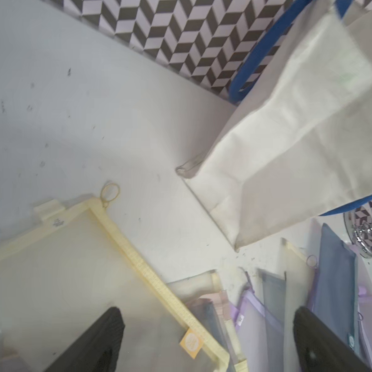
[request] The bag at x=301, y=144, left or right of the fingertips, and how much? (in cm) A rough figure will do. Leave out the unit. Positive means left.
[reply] -11
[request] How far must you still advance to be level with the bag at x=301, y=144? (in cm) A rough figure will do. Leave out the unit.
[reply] 16
